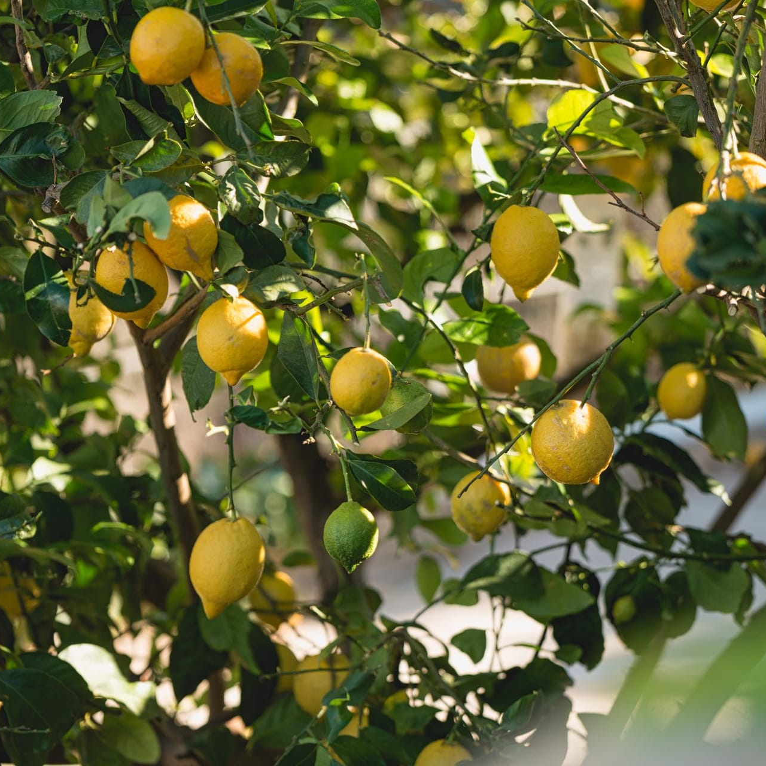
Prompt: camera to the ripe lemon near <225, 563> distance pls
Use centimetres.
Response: It's roughly 116.3 centimetres from the lens.

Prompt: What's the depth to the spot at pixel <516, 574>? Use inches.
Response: Looks like 58.2 inches.

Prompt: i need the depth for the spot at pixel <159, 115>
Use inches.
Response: 42.2 inches, roughly.

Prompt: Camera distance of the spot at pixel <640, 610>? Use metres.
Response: 1.537 metres, roughly.

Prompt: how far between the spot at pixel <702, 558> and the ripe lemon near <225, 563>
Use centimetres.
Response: Roughly 56.3 centimetres in a straight line.

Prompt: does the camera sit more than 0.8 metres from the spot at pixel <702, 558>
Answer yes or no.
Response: yes

